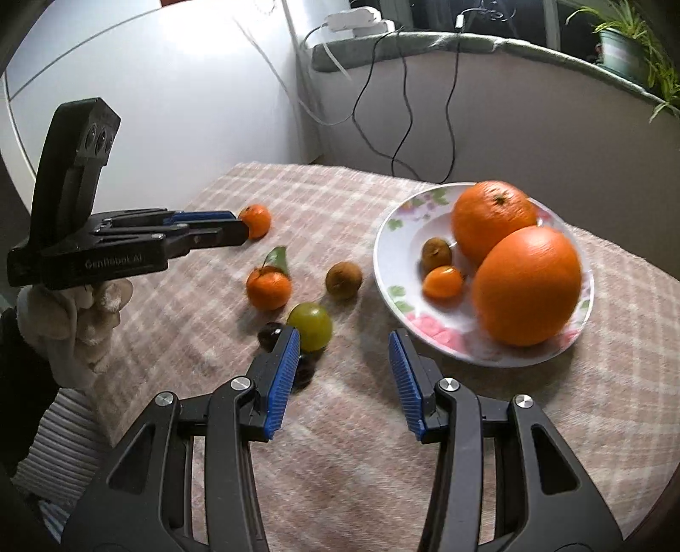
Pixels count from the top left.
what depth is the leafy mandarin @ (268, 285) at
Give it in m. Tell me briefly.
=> From the lens, the leafy mandarin @ (268, 285) is about 0.196m away.
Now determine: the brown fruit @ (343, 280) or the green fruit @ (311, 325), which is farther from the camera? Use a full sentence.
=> When the brown fruit @ (343, 280) and the green fruit @ (311, 325) are compared by camera distance, the farther is the brown fruit.
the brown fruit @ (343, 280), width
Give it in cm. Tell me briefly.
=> For the brown fruit @ (343, 280), the width is 2.7cm.
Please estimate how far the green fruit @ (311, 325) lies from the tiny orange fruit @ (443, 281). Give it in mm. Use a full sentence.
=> The distance from the green fruit @ (311, 325) to the tiny orange fruit @ (443, 281) is 93mm.
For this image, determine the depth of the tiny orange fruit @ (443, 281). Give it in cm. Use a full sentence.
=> The camera sees the tiny orange fruit @ (443, 281) at a depth of 16.9cm.
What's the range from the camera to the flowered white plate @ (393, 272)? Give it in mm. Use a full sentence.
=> Measured from the camera, the flowered white plate @ (393, 272) is 183mm away.
